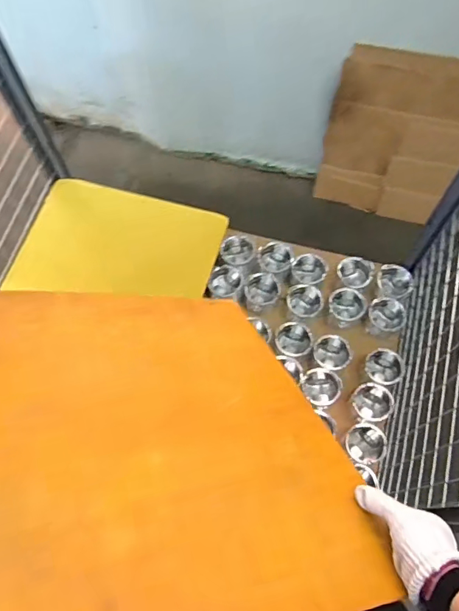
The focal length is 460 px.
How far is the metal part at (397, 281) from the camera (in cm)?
121.0
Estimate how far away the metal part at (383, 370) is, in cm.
113.2
